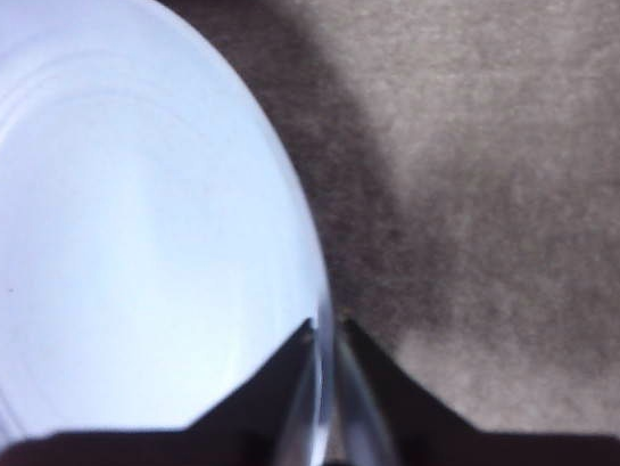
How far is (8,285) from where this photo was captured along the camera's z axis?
0.184 meters

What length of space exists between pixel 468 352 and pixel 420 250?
0.094ft

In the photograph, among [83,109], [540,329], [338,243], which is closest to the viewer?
[540,329]

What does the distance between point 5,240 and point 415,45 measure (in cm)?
15.2

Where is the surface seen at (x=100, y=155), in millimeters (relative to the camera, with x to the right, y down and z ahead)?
(-66, -25, 166)

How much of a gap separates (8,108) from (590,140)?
17.6cm

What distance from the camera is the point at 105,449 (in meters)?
0.056

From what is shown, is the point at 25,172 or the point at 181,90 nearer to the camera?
the point at 181,90

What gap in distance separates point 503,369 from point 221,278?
0.081 meters

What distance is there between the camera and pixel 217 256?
0.500 ft

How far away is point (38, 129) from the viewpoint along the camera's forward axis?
0.569 feet

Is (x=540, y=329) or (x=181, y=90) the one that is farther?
(x=181, y=90)

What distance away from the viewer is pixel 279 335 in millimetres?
146

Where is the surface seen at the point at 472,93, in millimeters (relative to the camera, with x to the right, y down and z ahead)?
(40, -34, 124)

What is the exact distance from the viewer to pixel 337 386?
4.67 inches

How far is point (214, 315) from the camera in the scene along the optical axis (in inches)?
6.08

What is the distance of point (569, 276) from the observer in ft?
0.386

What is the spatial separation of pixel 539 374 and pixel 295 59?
105mm

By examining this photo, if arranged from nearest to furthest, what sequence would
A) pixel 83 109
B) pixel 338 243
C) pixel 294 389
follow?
pixel 294 389, pixel 338 243, pixel 83 109

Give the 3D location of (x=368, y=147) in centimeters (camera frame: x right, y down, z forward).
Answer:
(1.6, -2.3, 13.8)

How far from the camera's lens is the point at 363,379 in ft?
0.313

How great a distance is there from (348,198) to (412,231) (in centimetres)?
2.0

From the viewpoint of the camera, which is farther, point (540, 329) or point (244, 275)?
point (244, 275)
